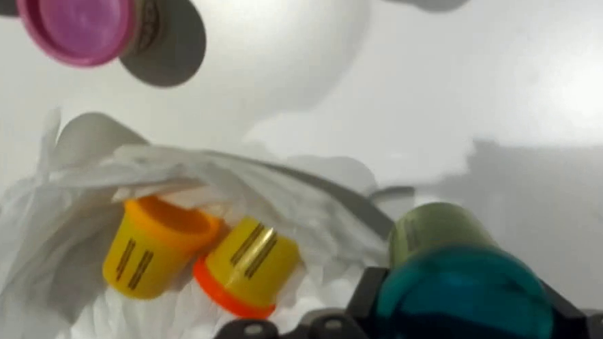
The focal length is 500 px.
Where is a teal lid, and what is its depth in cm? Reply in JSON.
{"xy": [463, 304], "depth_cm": 13.4}
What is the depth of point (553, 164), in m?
0.274
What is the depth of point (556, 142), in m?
0.270
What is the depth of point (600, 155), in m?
0.271
